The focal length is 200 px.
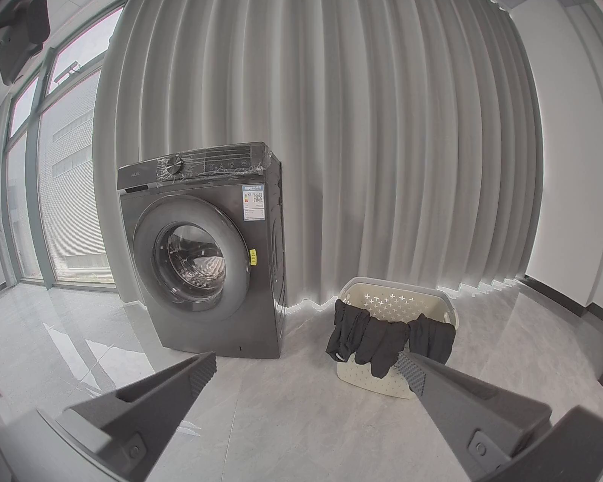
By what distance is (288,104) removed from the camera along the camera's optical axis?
2.894ft

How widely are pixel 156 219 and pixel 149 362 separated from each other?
675mm

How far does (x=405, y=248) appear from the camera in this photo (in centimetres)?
113.6

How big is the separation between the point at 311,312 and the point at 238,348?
50.7cm

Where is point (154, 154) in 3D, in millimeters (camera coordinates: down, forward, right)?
(-509, 929, -842)

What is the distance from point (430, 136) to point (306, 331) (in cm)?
129.3

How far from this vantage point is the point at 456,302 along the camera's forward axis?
1098 millimetres

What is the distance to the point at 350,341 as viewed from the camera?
49.7 cm

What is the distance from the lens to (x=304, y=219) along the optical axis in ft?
3.64

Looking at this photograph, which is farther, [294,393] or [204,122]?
[204,122]

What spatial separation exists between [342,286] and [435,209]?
764 millimetres

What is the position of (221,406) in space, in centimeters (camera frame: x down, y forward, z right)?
(58.0, 52.7, -28.8)

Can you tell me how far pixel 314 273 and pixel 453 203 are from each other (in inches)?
38.27

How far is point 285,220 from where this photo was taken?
100.9 centimetres

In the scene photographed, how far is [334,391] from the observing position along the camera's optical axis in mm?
600

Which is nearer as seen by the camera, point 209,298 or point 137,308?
point 209,298

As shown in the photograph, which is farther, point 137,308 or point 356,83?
point 137,308

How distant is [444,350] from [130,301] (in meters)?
1.81

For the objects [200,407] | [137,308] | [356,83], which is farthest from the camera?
[137,308]

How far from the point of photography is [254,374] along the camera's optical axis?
68.5 centimetres

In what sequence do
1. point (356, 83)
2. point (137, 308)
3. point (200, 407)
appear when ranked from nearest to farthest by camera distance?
point (200, 407) < point (356, 83) < point (137, 308)

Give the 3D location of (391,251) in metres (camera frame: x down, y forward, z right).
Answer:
(0.057, 1.080, 0.522)

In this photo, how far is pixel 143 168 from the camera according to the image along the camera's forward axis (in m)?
0.56
